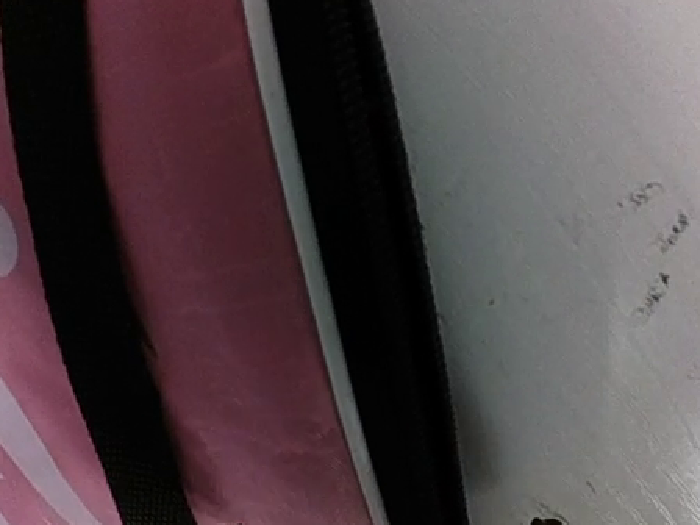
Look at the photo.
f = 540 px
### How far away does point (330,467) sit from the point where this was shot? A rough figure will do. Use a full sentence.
In camera coordinates, point (330,467) has a depth of 4 inches.

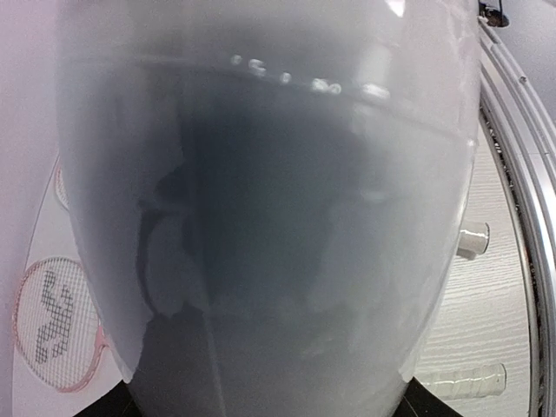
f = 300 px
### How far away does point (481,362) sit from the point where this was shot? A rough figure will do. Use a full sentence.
In camera coordinates, point (481,362) has a depth of 8 inches.

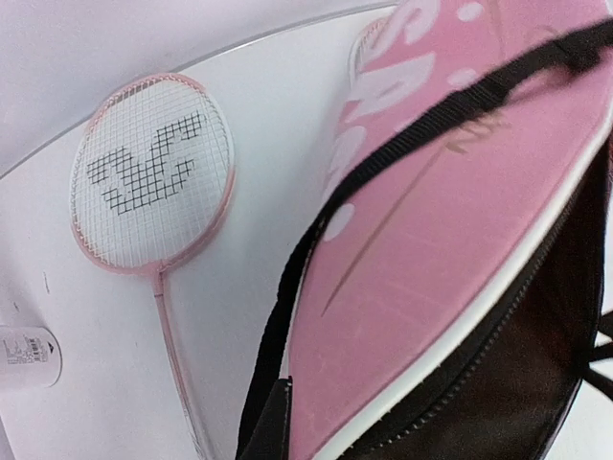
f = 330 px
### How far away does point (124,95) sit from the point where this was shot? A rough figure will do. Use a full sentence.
In camera coordinates, point (124,95) has a depth of 14 inches.

